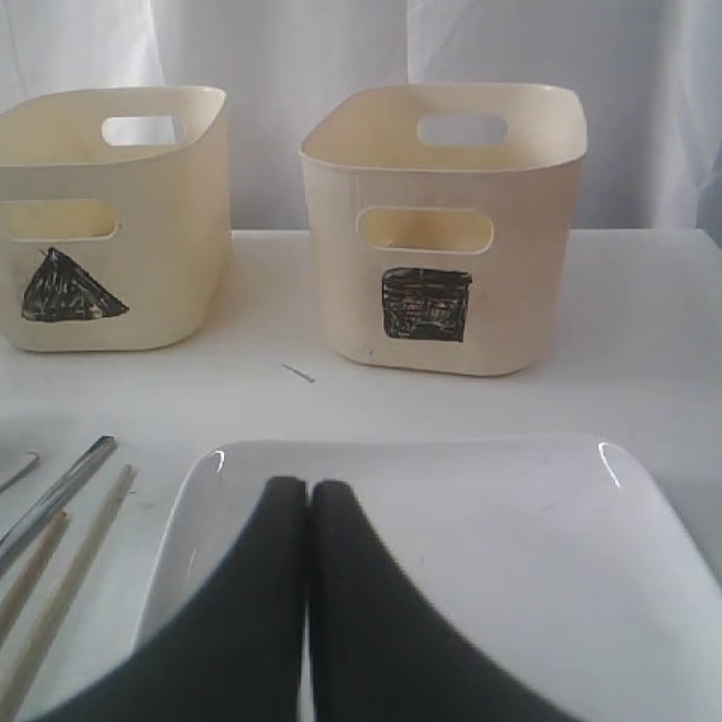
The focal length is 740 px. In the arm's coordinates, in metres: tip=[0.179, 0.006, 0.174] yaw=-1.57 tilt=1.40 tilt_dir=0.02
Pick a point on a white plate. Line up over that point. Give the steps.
White plate: pixel (506, 558)
Going straight down, the gripper lands: below the picture
Offset right in the picture ≈ 0.083 m
Offset up in the picture ≈ 0.171 m
Picture right, in the arm's axes = (cos(yaw), sin(yaw)) = (cos(-1.57), sin(-1.57)) = (0.001, -1.000)
Picture up, in the arm's axes = (-sin(yaw), cos(yaw)) = (1.000, 0.001)
Move = offset right · picture right + offset up · picture up = 0.083 · (0.001, -1.000) + 0.171 · (1.000, 0.001) = (0.171, -0.083) m
New position = tip + move = (0.179, 0.006) + (0.171, -0.083) = (0.350, -0.077) m
Length of the move = √(0.171² + (-0.083)²) = 0.190 m
Lined up before moving (within 0.02 m)? 0.190 ≥ 0.02, so no
